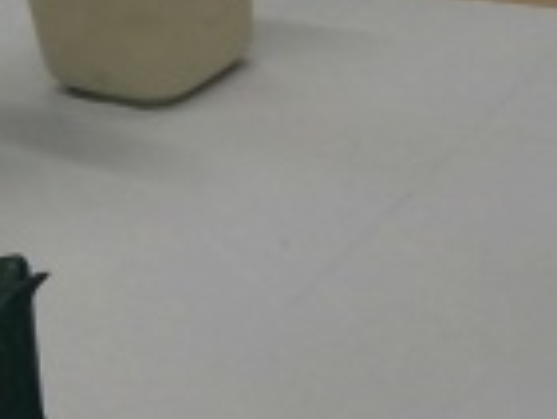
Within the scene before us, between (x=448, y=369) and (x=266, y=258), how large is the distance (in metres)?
0.07

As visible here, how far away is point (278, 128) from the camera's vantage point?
351 millimetres

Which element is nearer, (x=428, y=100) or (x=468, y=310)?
(x=468, y=310)

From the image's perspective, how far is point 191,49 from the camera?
14.68 inches

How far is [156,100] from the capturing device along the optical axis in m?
0.38

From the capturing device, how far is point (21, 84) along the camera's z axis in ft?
1.37

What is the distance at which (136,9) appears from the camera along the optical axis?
0.35 meters

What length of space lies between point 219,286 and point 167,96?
142mm

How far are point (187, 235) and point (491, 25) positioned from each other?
0.23m

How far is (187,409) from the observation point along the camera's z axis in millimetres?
210

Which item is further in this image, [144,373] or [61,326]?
[61,326]

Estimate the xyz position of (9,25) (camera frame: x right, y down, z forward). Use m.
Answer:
(-0.155, -0.105, 0.502)

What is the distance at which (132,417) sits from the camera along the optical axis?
209 mm

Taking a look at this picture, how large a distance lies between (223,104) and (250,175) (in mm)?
68

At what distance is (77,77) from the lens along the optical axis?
1.271 feet

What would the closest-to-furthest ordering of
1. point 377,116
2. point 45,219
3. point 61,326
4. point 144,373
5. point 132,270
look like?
point 144,373
point 61,326
point 132,270
point 45,219
point 377,116

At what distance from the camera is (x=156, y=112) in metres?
0.38

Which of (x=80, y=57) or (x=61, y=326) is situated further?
(x=80, y=57)

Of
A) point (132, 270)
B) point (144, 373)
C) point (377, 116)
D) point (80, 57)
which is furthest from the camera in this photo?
point (80, 57)

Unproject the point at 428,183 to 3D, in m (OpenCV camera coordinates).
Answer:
(0.052, -0.009, 0.302)

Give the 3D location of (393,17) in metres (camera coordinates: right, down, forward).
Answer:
(0.060, -0.100, 0.462)

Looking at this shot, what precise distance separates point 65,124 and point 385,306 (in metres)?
0.19

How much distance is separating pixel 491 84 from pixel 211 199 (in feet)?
0.47
